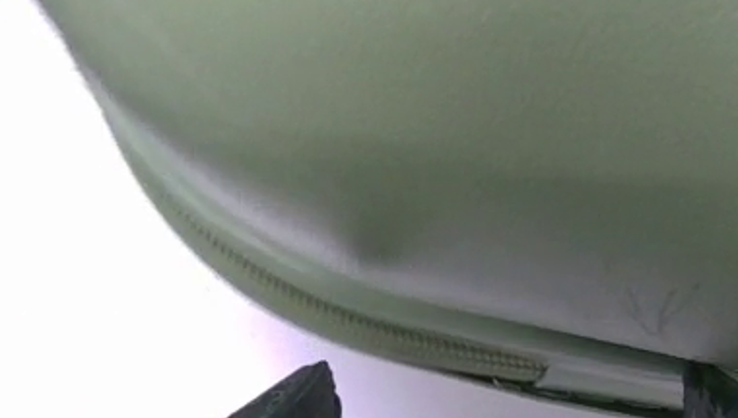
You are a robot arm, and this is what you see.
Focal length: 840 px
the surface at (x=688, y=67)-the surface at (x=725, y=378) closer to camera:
surface at (x=688, y=67)
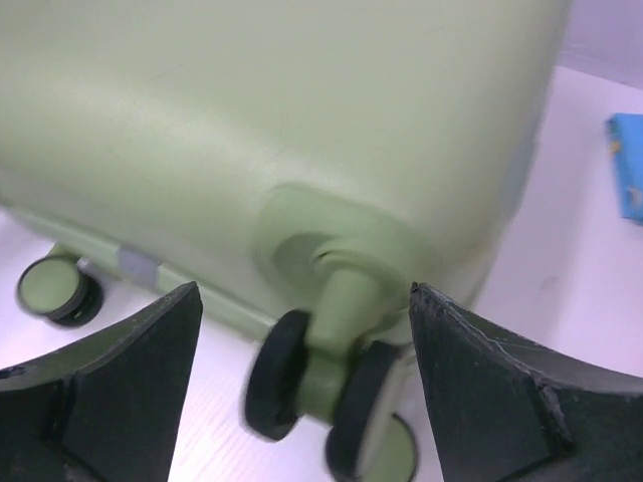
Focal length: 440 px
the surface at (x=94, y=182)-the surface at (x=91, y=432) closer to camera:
surface at (x=91, y=432)
